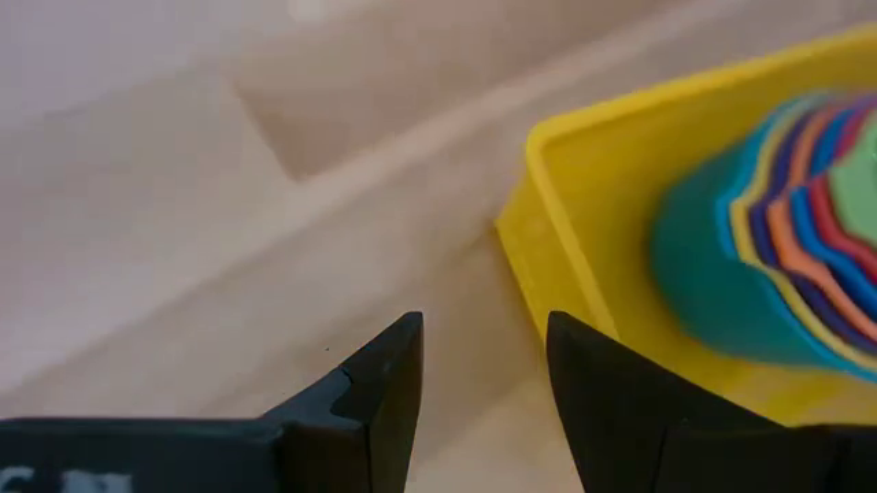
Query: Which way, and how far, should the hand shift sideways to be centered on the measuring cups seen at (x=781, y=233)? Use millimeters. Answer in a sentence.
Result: Measured sideways from the fingers, the position of the measuring cups seen at (x=781, y=233) is 81 millimeters right.
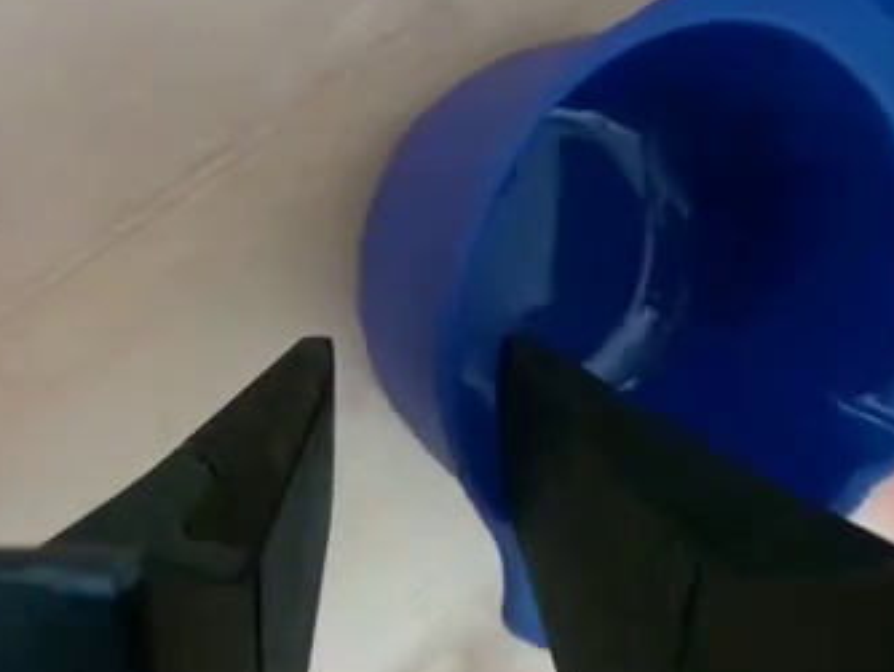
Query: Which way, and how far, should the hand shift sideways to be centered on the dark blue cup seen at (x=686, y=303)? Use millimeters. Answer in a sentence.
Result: Measured sideways from the fingers, the position of the dark blue cup seen at (x=686, y=303) is 51 millimeters right.
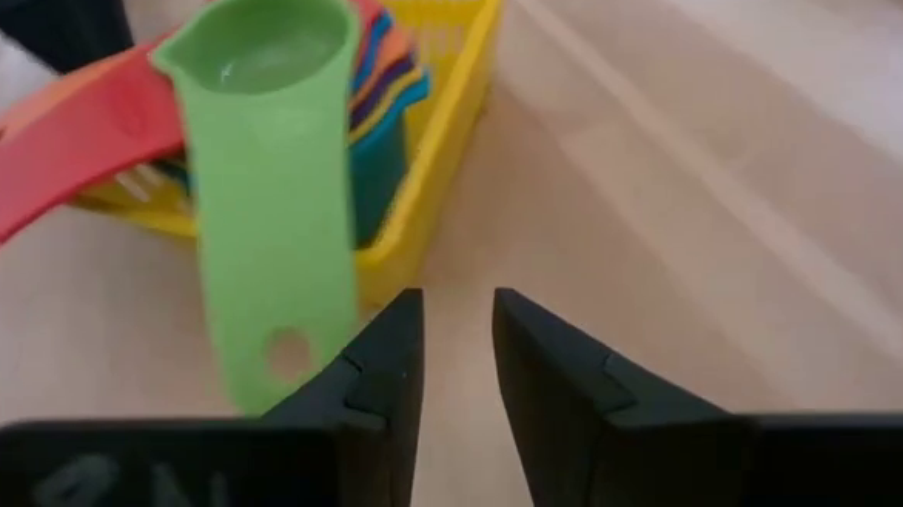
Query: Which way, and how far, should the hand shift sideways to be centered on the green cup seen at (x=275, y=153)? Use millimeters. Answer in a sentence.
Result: Measured sideways from the fingers, the position of the green cup seen at (x=275, y=153) is 42 millimeters left.
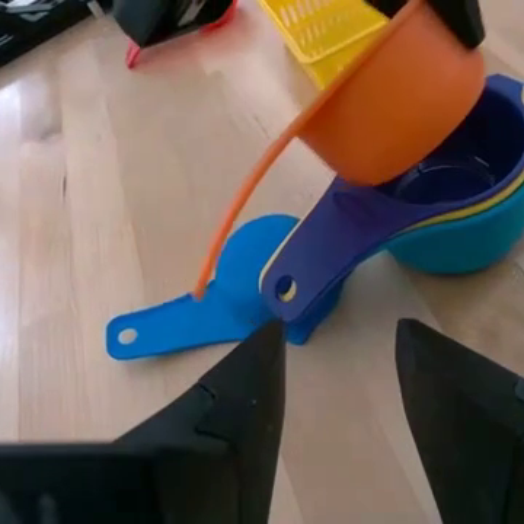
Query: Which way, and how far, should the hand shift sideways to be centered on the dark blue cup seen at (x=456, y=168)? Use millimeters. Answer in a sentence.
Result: Measured sideways from the fingers, the position of the dark blue cup seen at (x=456, y=168) is 69 millimeters right.
